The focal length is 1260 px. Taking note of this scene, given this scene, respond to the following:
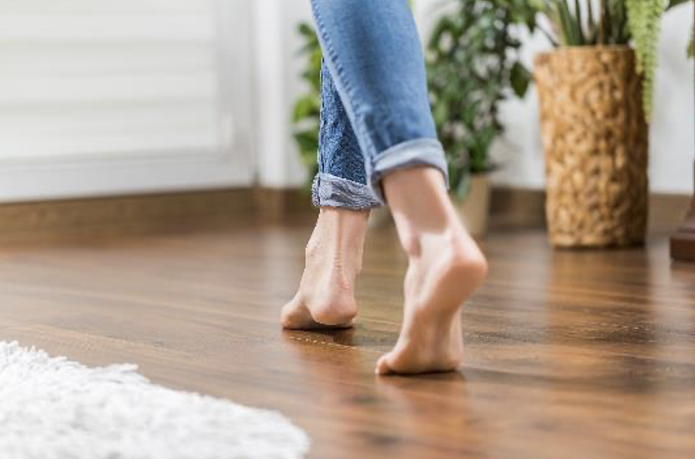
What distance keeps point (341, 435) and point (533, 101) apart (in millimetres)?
2173

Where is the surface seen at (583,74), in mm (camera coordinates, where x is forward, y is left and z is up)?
(2529, -471, 310)

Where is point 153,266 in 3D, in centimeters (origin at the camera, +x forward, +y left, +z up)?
(236, 36, -7)

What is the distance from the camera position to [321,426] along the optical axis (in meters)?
1.07

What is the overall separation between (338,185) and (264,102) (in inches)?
80.6

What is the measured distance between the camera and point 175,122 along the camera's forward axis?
3.27m

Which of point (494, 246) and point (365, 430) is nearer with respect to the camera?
point (365, 430)

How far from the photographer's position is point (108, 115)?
3.13 metres

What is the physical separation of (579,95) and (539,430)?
1.59 metres

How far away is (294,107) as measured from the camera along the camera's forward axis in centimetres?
321

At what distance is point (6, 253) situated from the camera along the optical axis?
2.70 m

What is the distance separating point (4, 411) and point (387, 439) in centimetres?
33

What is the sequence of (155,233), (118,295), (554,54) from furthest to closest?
1. (155,233)
2. (554,54)
3. (118,295)

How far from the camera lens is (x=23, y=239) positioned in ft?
9.75

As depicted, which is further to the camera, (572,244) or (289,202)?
(289,202)

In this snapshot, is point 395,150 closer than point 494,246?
Yes

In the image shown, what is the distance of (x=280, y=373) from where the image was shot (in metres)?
1.30

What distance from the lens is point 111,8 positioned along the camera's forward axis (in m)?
3.10

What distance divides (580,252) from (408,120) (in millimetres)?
1396

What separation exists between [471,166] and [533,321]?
137 centimetres

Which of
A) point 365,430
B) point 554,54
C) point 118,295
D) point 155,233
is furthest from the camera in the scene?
point 155,233

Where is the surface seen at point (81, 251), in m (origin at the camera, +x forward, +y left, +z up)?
(2.69, 0.57, -0.05)

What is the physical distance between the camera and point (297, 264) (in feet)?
7.80
